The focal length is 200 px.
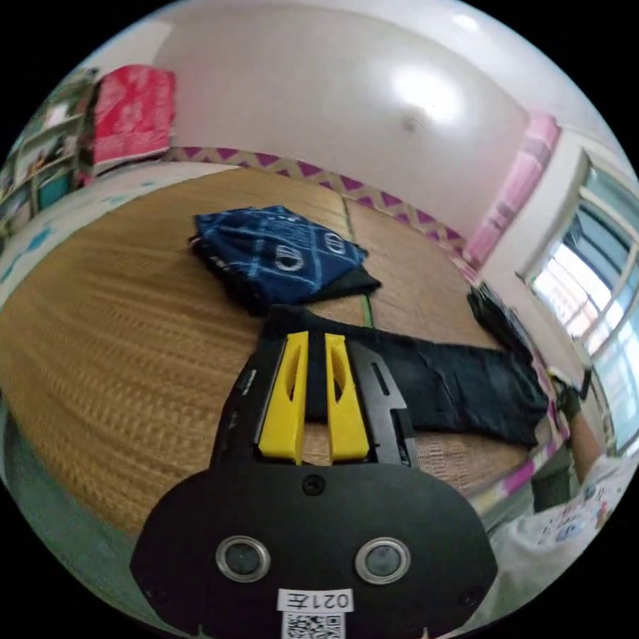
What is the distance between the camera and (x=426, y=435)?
27.3 centimetres

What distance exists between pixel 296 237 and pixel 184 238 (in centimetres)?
30.5

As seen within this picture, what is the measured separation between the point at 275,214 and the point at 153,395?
477 mm

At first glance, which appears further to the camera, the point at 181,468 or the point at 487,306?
the point at 487,306

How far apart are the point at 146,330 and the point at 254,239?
0.258 m

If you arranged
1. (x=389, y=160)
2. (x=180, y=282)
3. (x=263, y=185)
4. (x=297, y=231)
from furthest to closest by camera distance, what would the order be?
(x=389, y=160), (x=263, y=185), (x=297, y=231), (x=180, y=282)

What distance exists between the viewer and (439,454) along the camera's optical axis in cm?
25.1

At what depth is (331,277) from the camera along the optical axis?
397mm

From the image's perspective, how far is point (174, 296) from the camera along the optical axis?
0.298 m

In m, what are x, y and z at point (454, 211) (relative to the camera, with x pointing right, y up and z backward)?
(1.478, 1.214, -1.709)

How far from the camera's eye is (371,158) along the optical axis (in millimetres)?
1505

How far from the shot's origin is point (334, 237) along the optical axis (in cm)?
50.4

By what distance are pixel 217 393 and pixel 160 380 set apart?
0.081 m

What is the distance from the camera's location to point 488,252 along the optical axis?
62.62 inches

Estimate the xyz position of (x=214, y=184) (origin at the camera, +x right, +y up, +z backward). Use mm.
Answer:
(-591, 773, -887)

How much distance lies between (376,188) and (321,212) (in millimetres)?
1197

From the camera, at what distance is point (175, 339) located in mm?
246

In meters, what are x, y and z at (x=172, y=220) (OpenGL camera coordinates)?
(-0.467, 0.324, -0.487)

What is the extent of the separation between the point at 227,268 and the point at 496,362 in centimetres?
81.8

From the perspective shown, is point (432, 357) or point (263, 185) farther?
point (263, 185)

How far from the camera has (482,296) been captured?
0.706m

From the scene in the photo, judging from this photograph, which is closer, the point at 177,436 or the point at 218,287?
the point at 177,436

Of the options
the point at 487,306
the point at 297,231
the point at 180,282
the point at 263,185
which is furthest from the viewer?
the point at 263,185
